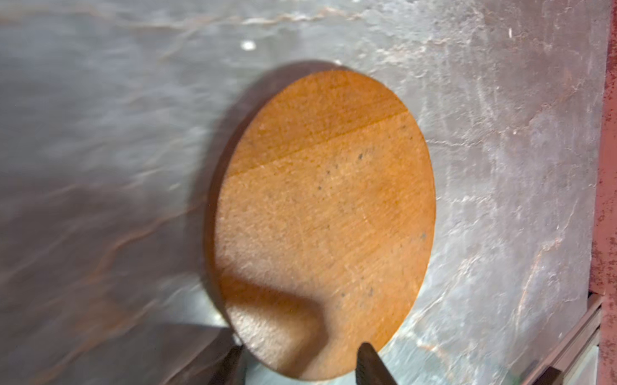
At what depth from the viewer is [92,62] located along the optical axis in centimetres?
7.0

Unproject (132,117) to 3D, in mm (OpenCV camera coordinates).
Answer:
(-47, -19, 75)

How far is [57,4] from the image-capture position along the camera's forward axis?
0.065 metres

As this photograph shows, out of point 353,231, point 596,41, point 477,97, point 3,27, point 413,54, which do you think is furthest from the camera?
point 596,41

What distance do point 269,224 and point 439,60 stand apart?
131 millimetres

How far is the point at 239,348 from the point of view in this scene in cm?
8.8

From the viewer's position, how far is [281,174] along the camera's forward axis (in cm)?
9.1

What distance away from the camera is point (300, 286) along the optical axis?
9.7 centimetres

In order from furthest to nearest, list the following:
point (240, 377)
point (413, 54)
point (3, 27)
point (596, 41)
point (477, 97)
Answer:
point (596, 41), point (477, 97), point (413, 54), point (240, 377), point (3, 27)

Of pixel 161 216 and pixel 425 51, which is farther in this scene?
pixel 425 51

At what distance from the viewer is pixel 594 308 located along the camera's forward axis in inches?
15.77

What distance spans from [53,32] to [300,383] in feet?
0.427

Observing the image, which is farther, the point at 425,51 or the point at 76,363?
the point at 425,51

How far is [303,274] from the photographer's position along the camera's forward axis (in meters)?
0.097

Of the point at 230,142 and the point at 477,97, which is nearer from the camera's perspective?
the point at 230,142

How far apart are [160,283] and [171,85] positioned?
5.4 cm

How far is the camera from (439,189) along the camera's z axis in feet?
0.535

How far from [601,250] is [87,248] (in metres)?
0.604

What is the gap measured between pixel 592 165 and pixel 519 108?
0.225 metres

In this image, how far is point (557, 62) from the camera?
0.856 ft

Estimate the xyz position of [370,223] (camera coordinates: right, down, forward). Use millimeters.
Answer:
(24, 12, 114)

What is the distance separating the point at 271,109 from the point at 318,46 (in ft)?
0.124

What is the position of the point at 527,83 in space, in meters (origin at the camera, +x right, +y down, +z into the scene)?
(0.169, -0.078, 0.226)
